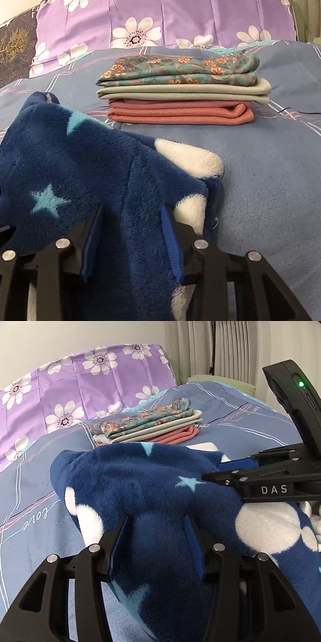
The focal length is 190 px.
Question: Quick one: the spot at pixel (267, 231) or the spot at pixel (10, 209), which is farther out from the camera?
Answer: The spot at pixel (267, 231).

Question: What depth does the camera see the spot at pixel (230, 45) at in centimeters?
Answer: Around 68.0 centimeters.

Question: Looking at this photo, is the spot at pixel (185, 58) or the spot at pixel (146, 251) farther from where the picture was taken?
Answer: The spot at pixel (185, 58).

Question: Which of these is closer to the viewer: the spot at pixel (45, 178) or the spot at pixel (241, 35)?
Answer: The spot at pixel (45, 178).

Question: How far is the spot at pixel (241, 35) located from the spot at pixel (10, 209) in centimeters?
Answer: Around 97.3 centimeters.

